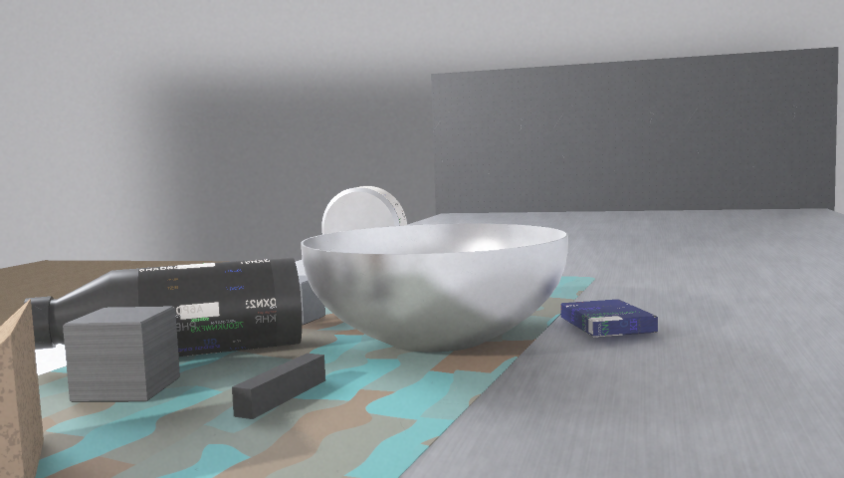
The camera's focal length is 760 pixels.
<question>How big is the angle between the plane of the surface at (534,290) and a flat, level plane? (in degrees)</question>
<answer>about 67 deg</answer>
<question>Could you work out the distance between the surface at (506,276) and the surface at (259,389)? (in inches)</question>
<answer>about 5.5 in</answer>
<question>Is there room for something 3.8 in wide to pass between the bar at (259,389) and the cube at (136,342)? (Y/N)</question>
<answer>N</answer>
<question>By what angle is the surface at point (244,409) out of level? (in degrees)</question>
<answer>about 90 deg</answer>
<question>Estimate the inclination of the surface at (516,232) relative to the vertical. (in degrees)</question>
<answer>about 2 deg</answer>
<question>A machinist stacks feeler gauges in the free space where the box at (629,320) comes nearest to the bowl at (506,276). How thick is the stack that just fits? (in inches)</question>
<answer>about 1.2 in</answer>
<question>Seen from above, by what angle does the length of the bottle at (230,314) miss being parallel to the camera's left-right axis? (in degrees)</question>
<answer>about 17 deg</answer>
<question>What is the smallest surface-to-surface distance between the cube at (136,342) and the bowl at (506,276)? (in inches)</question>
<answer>about 3.0 in</answer>
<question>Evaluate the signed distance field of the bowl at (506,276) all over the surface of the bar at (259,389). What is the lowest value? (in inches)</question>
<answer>about 1.3 in</answer>
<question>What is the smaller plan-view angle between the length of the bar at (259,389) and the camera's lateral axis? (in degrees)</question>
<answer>about 65 deg</answer>
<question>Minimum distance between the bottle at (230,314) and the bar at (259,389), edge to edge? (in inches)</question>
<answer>about 2.2 in</answer>
